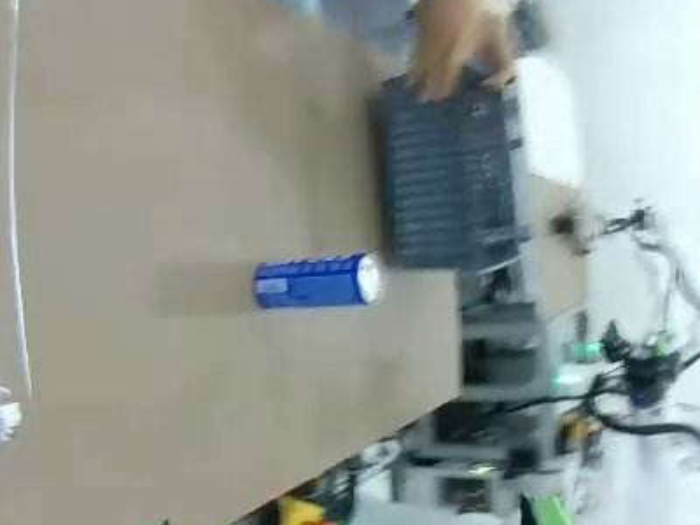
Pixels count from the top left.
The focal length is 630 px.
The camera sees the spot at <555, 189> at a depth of 2810 mm.
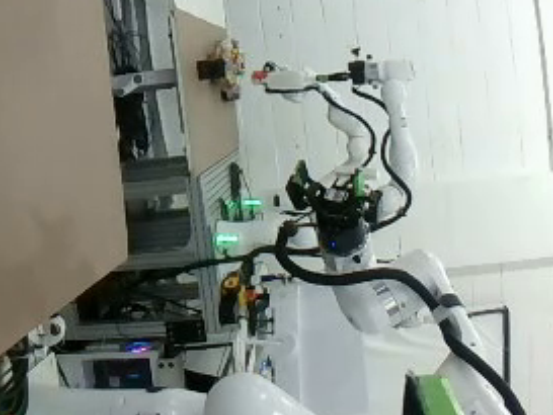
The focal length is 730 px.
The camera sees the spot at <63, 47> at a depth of 954 mm.
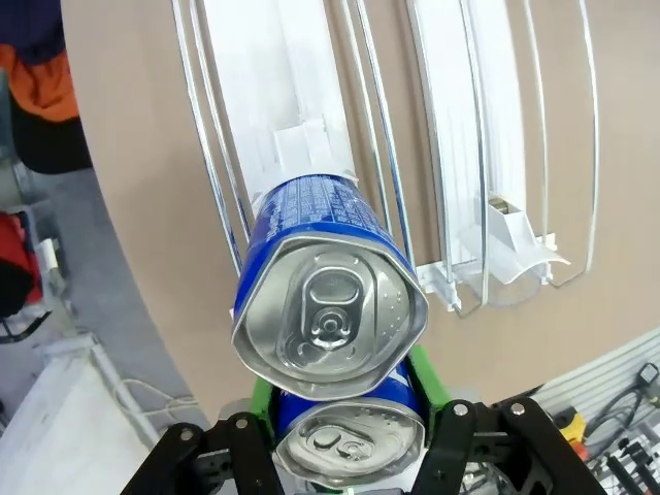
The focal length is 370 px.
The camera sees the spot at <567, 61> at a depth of 202 mm.
